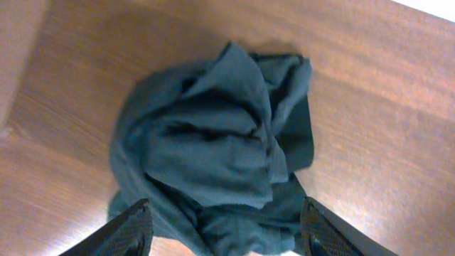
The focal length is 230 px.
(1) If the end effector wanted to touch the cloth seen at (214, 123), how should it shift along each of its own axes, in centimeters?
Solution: left by 1.5, then down by 3.8, then forward by 16.8
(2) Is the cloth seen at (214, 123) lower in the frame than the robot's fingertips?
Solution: no
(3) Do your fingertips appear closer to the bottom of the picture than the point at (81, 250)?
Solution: no
